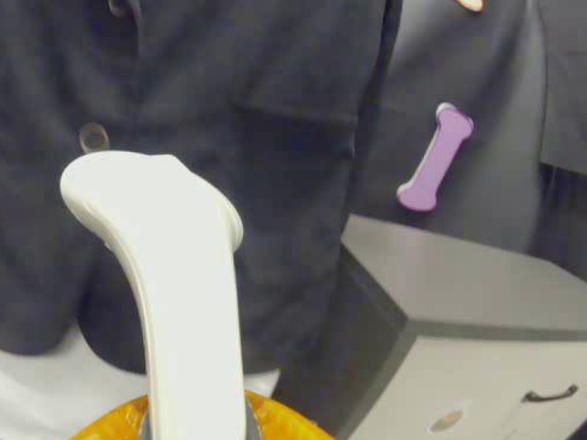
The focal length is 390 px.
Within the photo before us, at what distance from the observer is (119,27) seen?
22.9cm

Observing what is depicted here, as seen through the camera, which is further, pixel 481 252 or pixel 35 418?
pixel 481 252

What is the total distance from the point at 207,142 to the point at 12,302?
0.669 ft

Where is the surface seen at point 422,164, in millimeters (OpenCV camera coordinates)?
(307, -151, 879)

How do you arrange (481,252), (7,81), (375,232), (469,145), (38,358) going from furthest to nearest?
1. (469,145)
2. (481,252)
3. (375,232)
4. (38,358)
5. (7,81)

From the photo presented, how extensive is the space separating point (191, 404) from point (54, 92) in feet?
0.83

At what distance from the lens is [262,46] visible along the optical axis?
262mm

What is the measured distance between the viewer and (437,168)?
2.964ft

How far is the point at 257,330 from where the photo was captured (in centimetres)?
29.2

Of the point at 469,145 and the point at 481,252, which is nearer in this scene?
the point at 481,252

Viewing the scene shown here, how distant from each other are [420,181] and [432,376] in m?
0.70

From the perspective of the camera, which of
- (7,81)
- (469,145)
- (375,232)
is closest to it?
(7,81)

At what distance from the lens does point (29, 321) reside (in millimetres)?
235

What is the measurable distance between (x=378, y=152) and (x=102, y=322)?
70.2cm

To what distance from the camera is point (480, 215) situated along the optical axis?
37.36 inches

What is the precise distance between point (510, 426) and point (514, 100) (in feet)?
2.97

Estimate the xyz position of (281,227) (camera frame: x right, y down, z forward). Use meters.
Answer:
(-0.008, 0.006, 0.286)

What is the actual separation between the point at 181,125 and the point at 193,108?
16 millimetres

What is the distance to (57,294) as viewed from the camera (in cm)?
23.9

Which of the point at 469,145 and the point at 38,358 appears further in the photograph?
the point at 469,145

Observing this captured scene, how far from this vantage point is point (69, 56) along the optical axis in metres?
0.23

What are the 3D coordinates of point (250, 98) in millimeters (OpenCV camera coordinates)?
(-27, -100, 264)

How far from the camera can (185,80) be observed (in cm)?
25.1
